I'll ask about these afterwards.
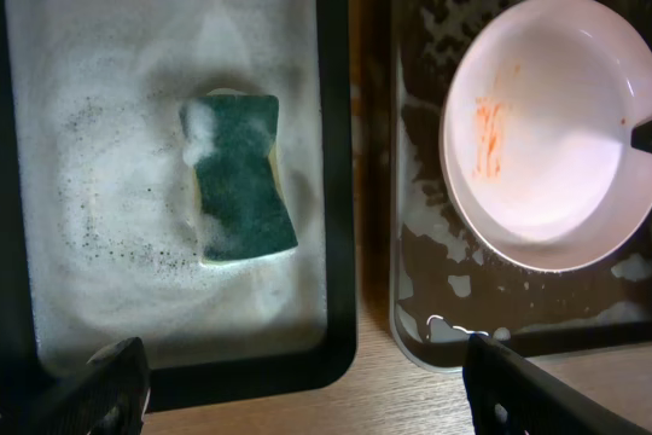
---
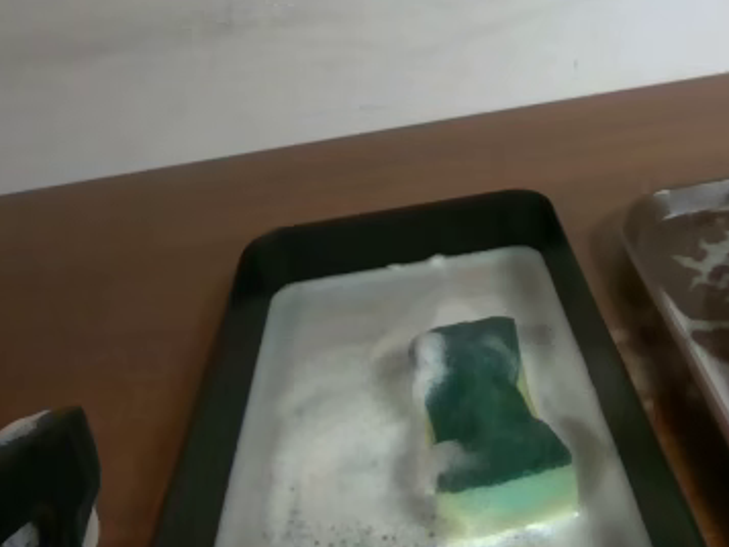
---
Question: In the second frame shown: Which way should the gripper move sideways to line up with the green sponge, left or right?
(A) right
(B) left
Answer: (A)

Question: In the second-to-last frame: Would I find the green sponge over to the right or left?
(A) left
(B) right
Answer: (A)

